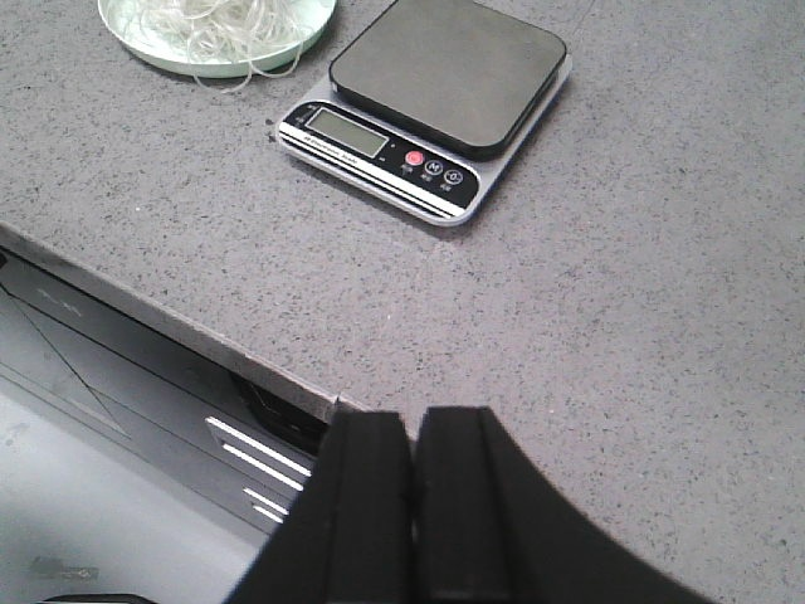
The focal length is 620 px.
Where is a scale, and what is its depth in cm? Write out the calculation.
Position in the image: (420, 113)
Edge pixels: (351, 45), (514, 155)
Size in pixels = √((514 − 351)² + (155 − 45)²) = 197 px
True size ≈ 14.1 cm
Distance = focal length × true size ÷ size in pixels = 620 × 14.1 ÷ 197 = 44.4 cm
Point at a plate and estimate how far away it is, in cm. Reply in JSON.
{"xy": [160, 50], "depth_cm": 46.4}
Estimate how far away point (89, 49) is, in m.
0.48
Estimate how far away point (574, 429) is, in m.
0.34
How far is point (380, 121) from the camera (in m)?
0.42
